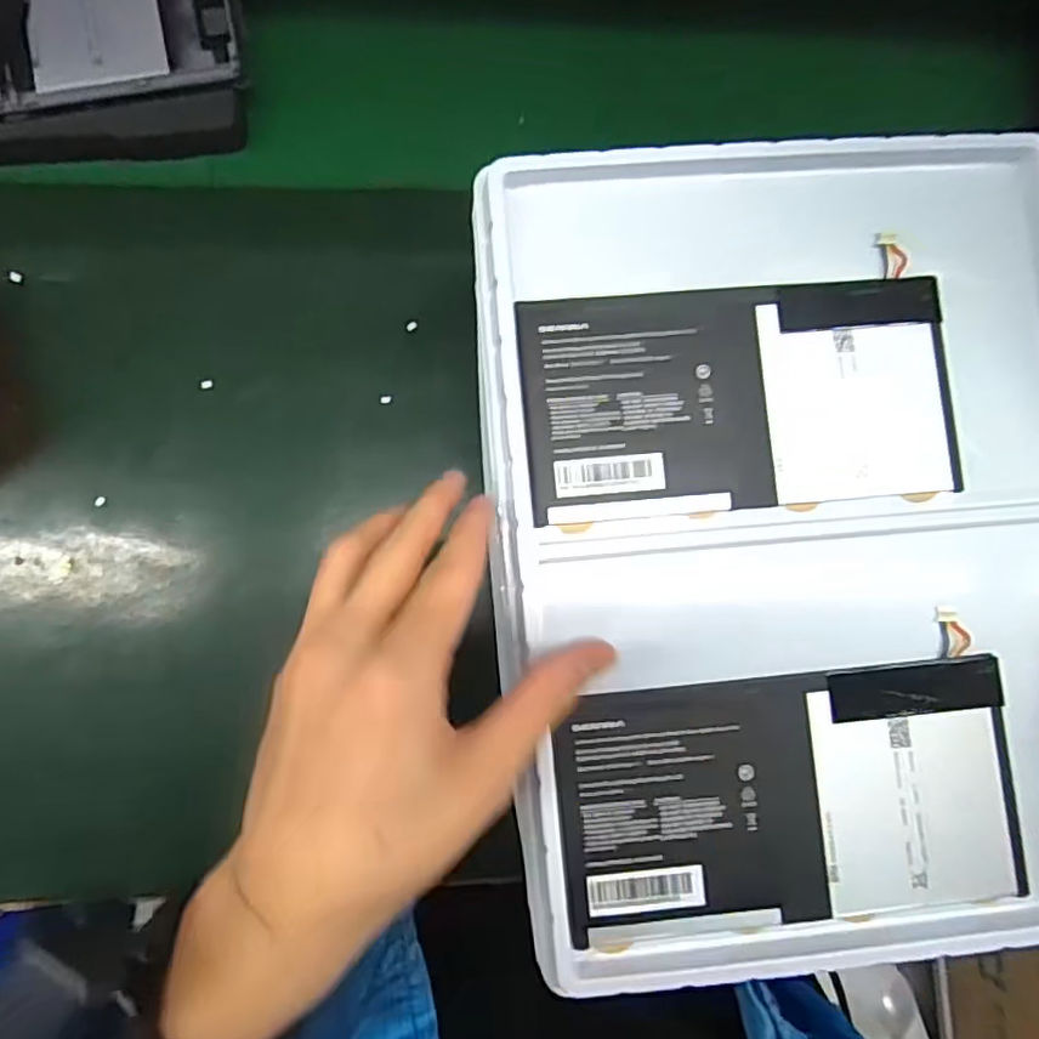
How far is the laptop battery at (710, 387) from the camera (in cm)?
27.9
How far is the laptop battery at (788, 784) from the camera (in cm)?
26.7
